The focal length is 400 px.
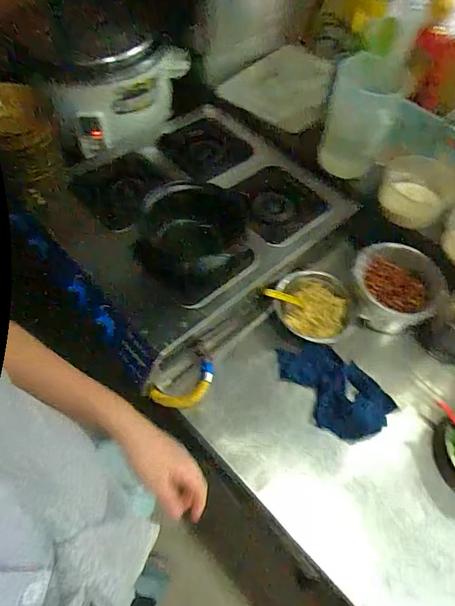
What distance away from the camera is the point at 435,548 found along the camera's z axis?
621 millimetres

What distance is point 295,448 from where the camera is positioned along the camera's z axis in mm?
698

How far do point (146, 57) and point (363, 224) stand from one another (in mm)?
567

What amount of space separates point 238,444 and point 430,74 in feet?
2.400

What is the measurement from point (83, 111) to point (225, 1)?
0.442 metres

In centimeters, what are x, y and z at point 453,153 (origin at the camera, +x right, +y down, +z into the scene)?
(42.9, -28.4, 76.6)

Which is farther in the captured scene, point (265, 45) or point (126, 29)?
point (265, 45)

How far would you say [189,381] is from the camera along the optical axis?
2.304 feet

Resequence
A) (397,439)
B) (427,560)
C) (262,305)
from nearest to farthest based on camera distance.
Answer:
(427,560)
(397,439)
(262,305)

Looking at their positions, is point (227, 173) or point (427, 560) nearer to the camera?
point (427, 560)

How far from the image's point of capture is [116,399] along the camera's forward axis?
457mm

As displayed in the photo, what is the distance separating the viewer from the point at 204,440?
68.9cm

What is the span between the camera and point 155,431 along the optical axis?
0.467 meters

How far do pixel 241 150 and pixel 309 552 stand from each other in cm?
80.1

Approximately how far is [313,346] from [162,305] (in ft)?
0.973

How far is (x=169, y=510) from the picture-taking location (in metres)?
0.456

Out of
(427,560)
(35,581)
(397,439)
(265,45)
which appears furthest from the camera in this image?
(265,45)

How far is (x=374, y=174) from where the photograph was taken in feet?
2.783

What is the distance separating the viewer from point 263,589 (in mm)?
1239

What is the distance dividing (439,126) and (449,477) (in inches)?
24.71

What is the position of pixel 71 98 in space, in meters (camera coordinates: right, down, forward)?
(-0.329, -0.431, 0.849)

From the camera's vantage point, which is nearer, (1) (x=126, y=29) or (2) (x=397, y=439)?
(2) (x=397, y=439)

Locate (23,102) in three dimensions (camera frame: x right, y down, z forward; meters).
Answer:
(-0.399, -0.393, 0.789)
